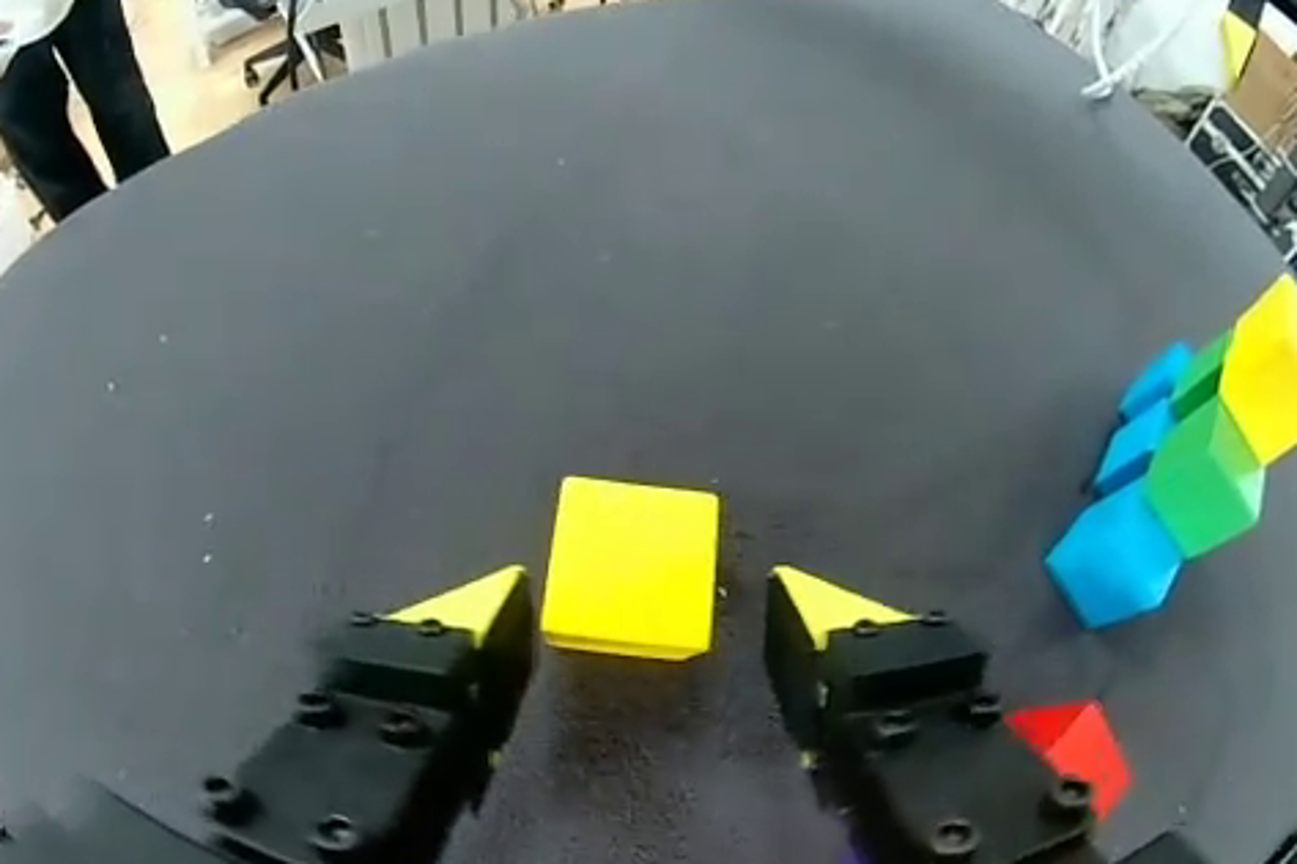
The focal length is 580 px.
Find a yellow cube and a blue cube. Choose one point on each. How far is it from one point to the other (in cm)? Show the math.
Yellow cube: at (637, 549), depth ≈ 10.0 cm
Blue cube: at (1111, 563), depth ≈ 11.8 cm
Difference across the image ≈ 13.0 cm
Depth difference = 11.8 − 10.0 = 1.8 cm
Total distance = √(difference across the image² + depth difference²) = √(13.0² + 1.8²) = 13.1 cm
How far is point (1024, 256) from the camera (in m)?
0.216
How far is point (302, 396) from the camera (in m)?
0.138
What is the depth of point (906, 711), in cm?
6.6
